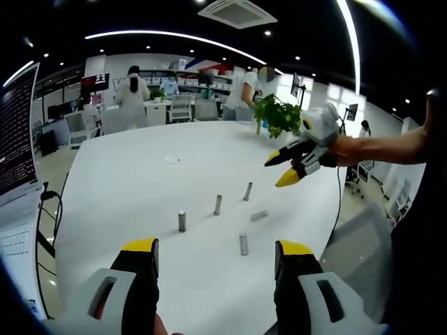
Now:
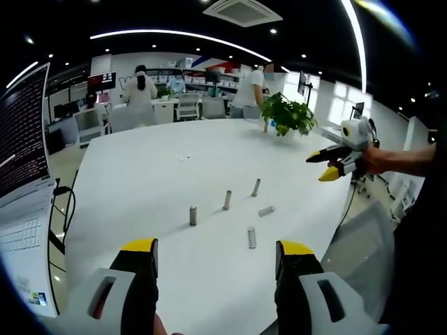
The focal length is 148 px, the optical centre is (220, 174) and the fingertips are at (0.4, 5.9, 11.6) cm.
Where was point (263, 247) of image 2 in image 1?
[256, 252]
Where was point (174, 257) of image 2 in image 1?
[164, 264]
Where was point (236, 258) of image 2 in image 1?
[229, 264]
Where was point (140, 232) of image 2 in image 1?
[131, 236]
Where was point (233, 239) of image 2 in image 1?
[225, 245]
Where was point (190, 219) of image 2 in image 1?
[179, 225]
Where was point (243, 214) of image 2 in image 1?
[234, 219]
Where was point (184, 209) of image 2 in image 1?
[173, 214]
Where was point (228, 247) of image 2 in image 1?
[220, 253]
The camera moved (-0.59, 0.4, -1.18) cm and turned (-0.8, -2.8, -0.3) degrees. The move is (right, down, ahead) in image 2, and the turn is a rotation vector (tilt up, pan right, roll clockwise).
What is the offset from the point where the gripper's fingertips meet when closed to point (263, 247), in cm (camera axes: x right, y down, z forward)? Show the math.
Match in image 1: (256, 252)
Lens distortion: too large to triangulate
Estimated depth ≈ 28.6 cm
Right of the camera ≈ 9.4 cm
Down from the camera ≈ 16.0 cm
From the fingertips = (right, down, depth) − fingertips = (9.4, 16.0, 28.6) − (0.4, 5.9, 11.6) = (9.0, 10.1, 17.0) cm
Between the fingers? no
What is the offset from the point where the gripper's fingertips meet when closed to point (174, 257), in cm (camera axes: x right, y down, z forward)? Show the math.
Match in image 1: (164, 264)
Lens distortion: too large to triangulate
Estimated depth ≈ 24.5 cm
Right of the camera ≈ -9.0 cm
Down from the camera ≈ 16.3 cm
From the fingertips = (right, down, depth) − fingertips = (-9.0, 16.3, 24.5) − (0.4, 5.9, 11.6) = (-9.4, 10.4, 12.9) cm
Between the fingers? no
